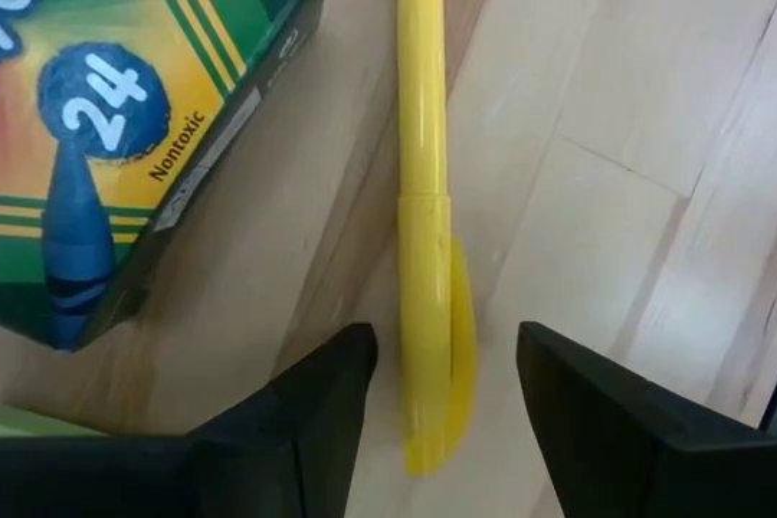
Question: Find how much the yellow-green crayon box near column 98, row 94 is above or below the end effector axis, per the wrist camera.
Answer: 5.6 centimeters up

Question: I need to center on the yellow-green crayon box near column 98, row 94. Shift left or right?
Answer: left

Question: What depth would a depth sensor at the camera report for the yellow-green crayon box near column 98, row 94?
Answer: 6.7 centimeters

